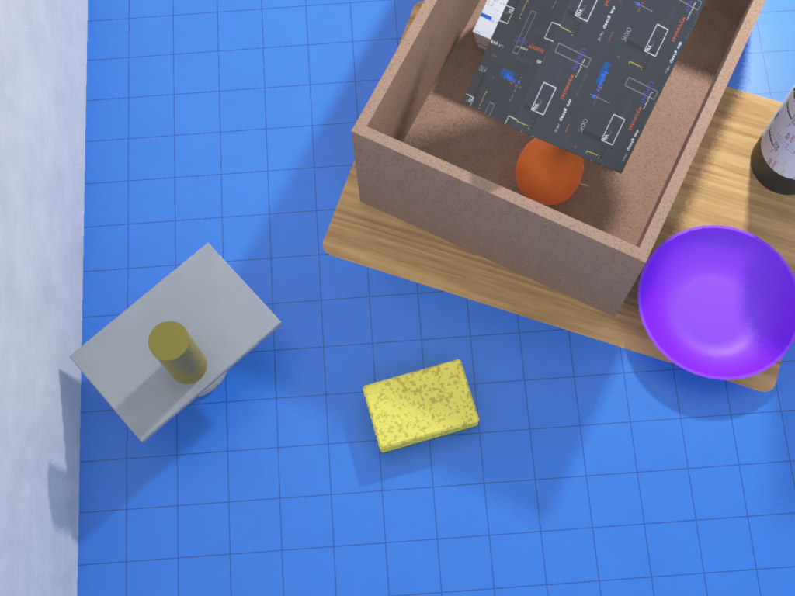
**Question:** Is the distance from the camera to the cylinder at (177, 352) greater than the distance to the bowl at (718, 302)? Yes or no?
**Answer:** No.

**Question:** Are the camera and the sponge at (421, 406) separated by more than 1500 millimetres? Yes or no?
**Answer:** No.

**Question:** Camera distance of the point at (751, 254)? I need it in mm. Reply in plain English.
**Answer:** As far as I can tell, the point at (751, 254) is 1176 millimetres from the camera.

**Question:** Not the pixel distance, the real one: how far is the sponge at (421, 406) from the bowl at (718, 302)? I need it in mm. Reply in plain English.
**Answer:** As the crow flies, the sponge at (421, 406) to the bowl at (718, 302) is 334 millimetres.

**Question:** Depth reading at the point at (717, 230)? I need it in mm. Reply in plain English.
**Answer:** From the lens, the point at (717, 230) is about 1173 millimetres away.

